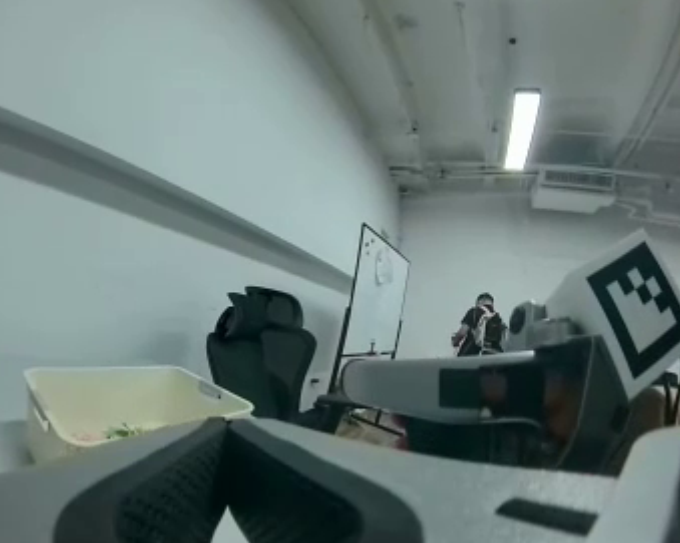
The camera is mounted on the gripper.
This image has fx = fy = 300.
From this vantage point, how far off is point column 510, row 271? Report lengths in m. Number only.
4.218
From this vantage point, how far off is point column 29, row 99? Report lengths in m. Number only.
0.493
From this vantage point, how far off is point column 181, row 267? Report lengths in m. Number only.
1.267
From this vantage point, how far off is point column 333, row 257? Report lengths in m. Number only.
2.546
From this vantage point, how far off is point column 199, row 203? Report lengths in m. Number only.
1.259
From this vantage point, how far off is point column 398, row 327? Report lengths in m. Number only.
3.059
